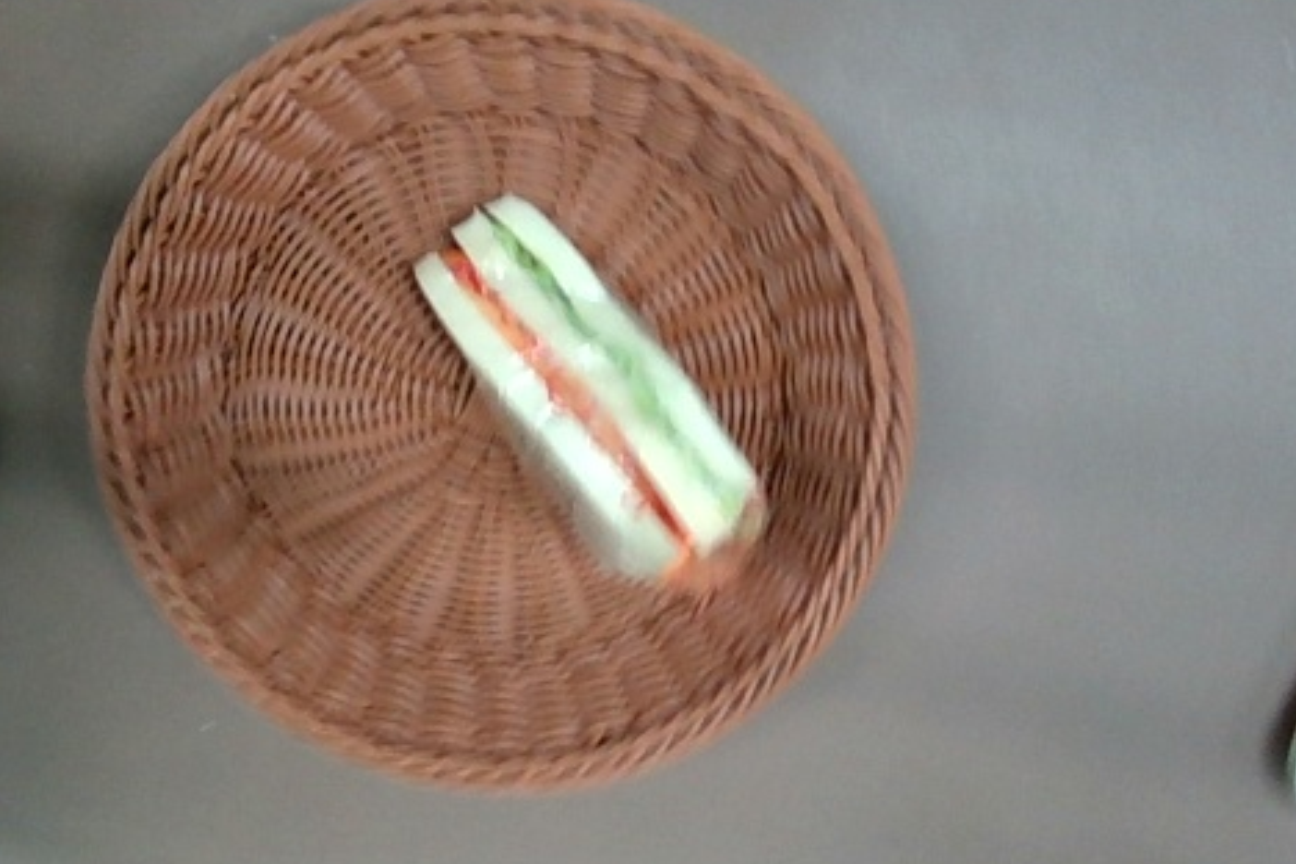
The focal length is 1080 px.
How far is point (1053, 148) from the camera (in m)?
0.40
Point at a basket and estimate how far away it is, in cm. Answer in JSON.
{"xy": [330, 516], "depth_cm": 43.3}
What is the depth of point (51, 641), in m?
0.47
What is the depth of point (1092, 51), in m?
0.39
